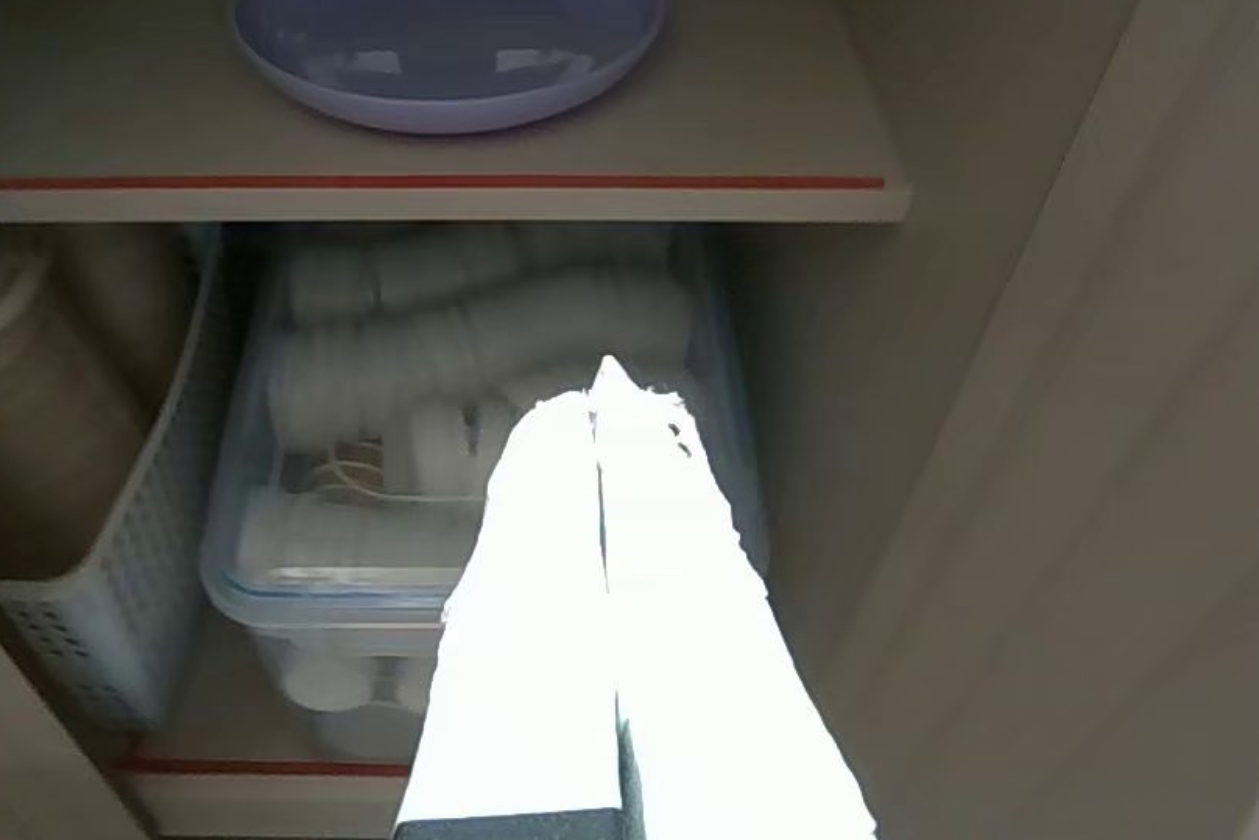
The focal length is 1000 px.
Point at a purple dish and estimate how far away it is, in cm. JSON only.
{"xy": [441, 19], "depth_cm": 49.9}
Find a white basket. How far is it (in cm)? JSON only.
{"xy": [103, 619], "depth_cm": 58.6}
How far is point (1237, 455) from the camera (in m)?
0.225
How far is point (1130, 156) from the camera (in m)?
0.254
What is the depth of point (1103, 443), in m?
0.273
